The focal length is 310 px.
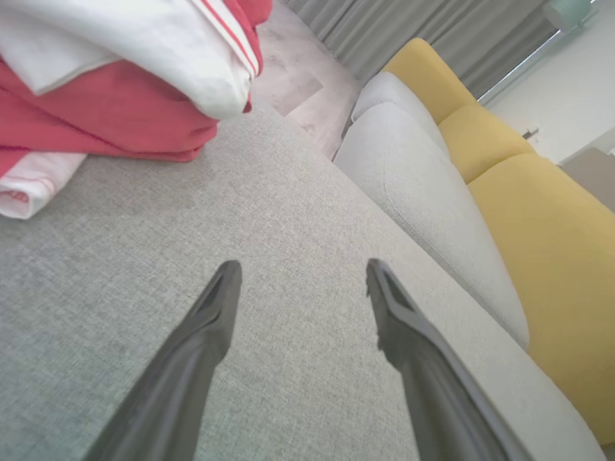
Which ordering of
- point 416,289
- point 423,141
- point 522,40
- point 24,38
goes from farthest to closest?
1. point 522,40
2. point 423,141
3. point 416,289
4. point 24,38

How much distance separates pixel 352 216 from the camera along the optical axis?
32.1cm

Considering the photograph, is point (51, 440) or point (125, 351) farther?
point (125, 351)

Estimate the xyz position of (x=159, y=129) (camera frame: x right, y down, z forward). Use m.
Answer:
(-0.077, -0.053, 0.164)

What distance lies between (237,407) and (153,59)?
157 millimetres

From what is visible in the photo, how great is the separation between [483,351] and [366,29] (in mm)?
3541

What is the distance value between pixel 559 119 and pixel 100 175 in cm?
250.5

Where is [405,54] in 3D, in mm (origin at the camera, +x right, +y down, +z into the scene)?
(772, -1383, 2503)

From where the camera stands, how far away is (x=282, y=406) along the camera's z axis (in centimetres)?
15.0

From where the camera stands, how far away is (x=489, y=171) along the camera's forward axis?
152.7cm

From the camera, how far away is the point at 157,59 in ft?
0.440

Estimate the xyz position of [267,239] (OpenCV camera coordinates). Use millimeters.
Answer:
(-27, 6, 210)

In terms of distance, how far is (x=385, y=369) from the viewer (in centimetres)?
21.0

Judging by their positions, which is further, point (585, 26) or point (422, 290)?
point (585, 26)

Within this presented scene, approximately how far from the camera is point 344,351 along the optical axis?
196 mm

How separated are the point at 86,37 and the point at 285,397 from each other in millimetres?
180

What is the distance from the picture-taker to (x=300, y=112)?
1.572 m

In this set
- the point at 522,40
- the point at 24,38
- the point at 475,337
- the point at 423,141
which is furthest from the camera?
the point at 522,40

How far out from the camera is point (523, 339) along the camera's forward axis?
0.706 meters

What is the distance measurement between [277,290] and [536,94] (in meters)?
2.987

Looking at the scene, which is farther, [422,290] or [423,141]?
[423,141]

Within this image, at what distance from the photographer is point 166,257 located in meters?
0.155

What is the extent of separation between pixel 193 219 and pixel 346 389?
13.3 cm
